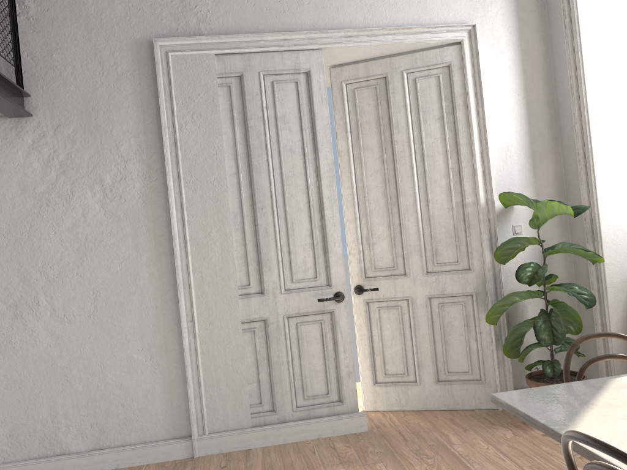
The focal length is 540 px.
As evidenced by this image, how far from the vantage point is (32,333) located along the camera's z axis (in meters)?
3.67

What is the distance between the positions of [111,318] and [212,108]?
163cm

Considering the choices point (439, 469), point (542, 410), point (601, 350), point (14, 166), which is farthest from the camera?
point (601, 350)

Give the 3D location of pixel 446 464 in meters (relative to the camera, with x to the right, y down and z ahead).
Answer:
(0.80, 1.35, 3.25)

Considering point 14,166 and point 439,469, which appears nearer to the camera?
point 439,469

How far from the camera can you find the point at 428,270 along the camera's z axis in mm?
4258

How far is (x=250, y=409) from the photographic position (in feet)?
12.8

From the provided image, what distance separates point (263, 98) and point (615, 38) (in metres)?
2.57

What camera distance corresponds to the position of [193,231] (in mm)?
3832

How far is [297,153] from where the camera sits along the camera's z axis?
157 inches

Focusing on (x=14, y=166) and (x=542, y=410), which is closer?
(x=542, y=410)

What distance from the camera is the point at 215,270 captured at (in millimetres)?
3846

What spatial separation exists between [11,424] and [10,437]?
0.09 metres

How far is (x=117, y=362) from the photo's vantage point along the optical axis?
3745mm

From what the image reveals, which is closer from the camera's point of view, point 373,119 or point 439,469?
point 439,469

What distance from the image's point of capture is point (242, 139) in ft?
12.9

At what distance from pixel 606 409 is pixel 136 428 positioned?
3.06 m

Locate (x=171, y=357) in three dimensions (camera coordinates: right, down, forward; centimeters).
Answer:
(-99, 83, 379)

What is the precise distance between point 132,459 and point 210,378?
747 mm

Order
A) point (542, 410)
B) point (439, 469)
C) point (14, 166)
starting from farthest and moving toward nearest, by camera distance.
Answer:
point (14, 166) → point (439, 469) → point (542, 410)

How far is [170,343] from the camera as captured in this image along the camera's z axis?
12.4 feet

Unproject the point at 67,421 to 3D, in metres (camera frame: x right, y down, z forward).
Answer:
(-1.67, 1.24, 3.69)

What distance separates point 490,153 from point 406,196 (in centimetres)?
71
